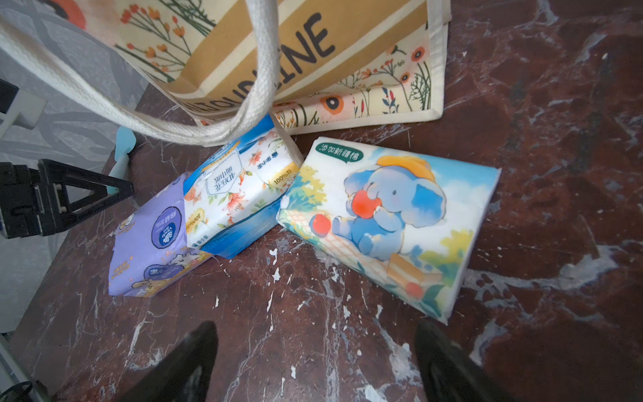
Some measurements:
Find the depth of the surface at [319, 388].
0.186 metres.

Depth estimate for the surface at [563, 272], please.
0.150 metres.

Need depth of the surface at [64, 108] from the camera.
0.564 metres.

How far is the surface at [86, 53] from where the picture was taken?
0.597 metres.

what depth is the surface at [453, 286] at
0.128 metres.

